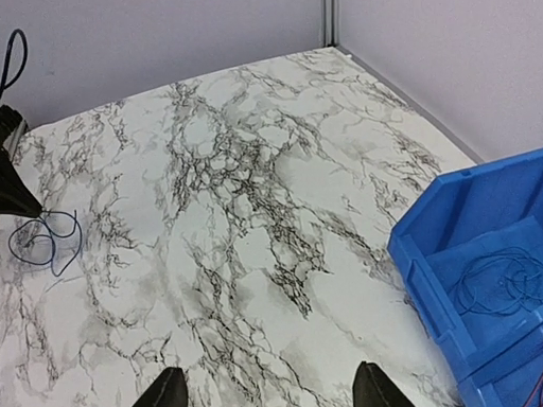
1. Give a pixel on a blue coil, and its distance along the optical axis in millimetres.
column 505, row 282, 332 mm
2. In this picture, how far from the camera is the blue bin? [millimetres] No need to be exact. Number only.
308
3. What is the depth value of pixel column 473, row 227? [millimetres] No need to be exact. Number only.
354
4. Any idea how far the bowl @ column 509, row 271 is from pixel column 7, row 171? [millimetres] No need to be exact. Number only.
not visible
